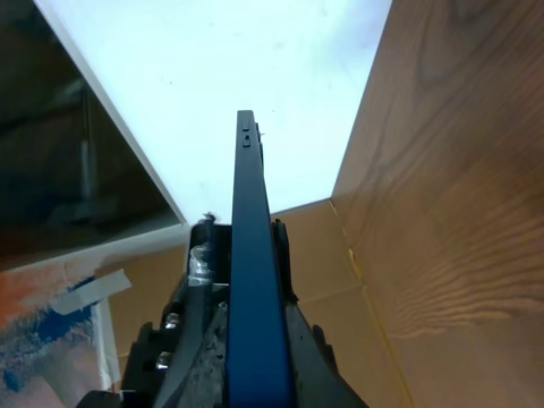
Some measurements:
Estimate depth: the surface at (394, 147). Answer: approximately 52.6 centimeters
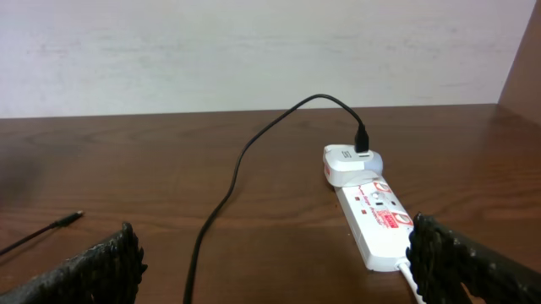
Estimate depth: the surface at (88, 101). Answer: approximately 59.6 centimeters
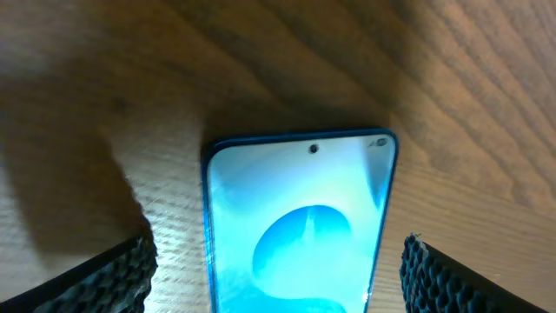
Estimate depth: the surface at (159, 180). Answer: approximately 9.0 centimeters
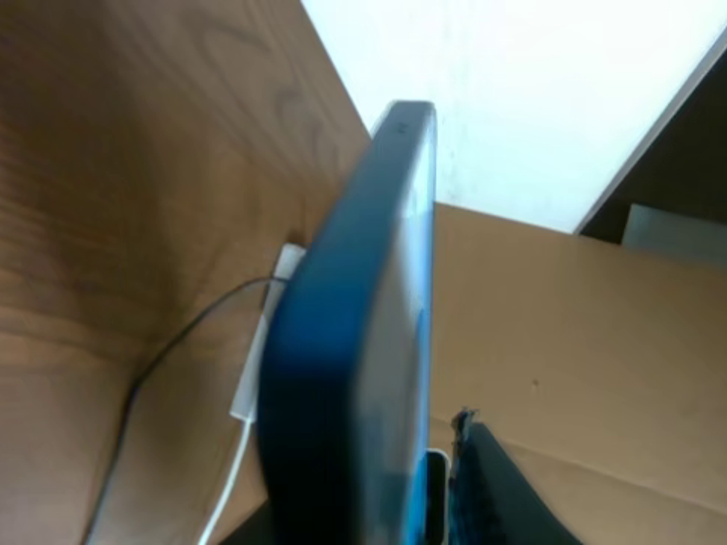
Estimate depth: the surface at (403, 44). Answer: approximately 48.4 centimeters
